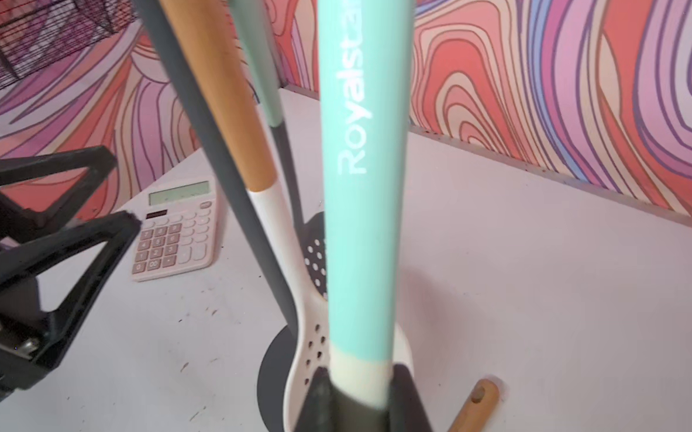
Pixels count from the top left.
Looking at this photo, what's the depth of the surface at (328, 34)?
6.4 cm.

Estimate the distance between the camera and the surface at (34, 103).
58.5 cm.

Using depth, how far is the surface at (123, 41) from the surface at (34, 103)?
15.6 cm.

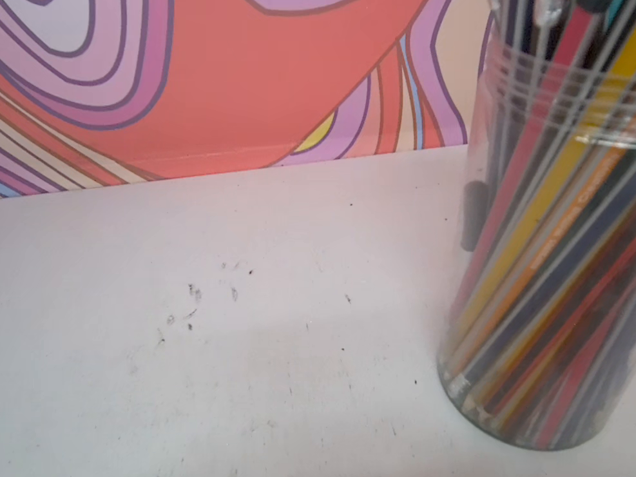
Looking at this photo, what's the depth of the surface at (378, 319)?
26.8 cm.

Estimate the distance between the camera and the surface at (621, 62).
10.5 cm.

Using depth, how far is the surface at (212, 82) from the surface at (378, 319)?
27.6 cm.

